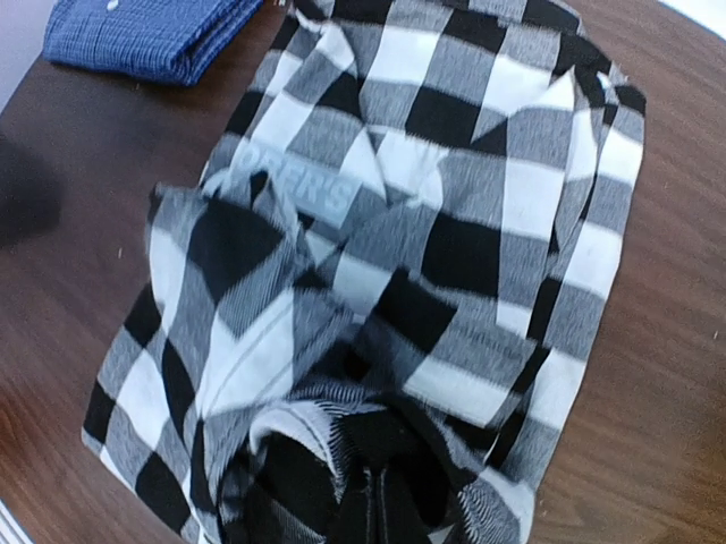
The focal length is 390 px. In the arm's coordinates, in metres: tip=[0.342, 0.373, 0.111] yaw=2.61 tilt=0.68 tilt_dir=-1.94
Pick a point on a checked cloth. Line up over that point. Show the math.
Checked cloth: pixel (410, 356)
Where the gripper would land: (399, 424)
Gap right in the image: about 0.008 m
Gap up in the image: about 0.035 m
Image right, in the arm's axes = (cos(yaw), sin(yaw)) = (cos(2.61), sin(2.61)) = (-0.862, 0.507)
Image up, in the arm's axes = (-sin(yaw), cos(yaw)) = (-0.507, -0.862)
Move = gap right * image right + gap up * image up = 0.008 * (-0.862, 0.507) + 0.035 * (-0.507, -0.862) = (-0.025, -0.026) m
Goal = tip + move = (0.342, 0.373) + (-0.025, -0.026) = (0.317, 0.347) m
Distance to move = sqrt((-0.025)^2 + (-0.026)^2) = 0.036 m
Already lined up (within 0.02 m)? 0.036 >= 0.02, so no
